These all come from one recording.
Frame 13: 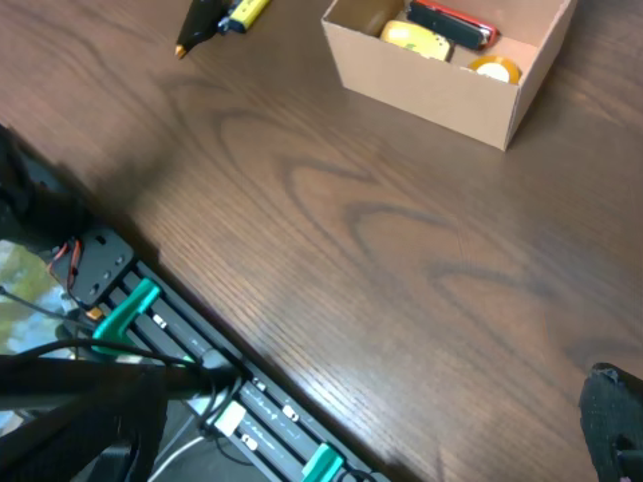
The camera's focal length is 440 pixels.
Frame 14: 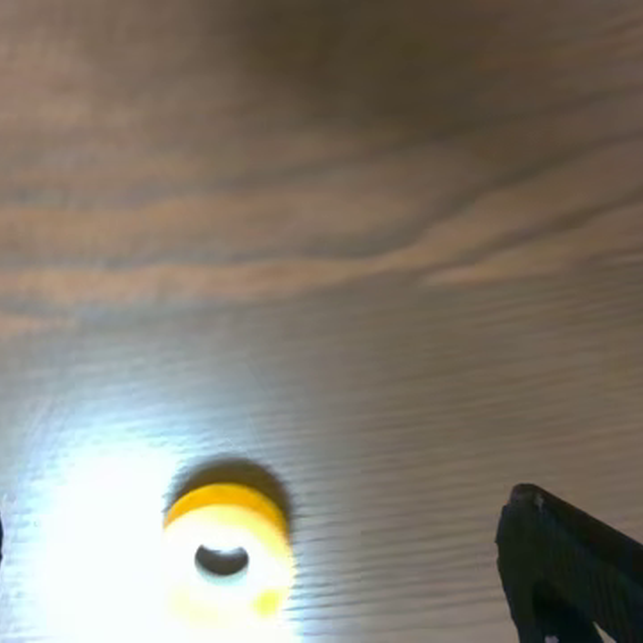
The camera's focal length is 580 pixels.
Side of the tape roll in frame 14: left.
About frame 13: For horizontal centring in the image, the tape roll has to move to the left.
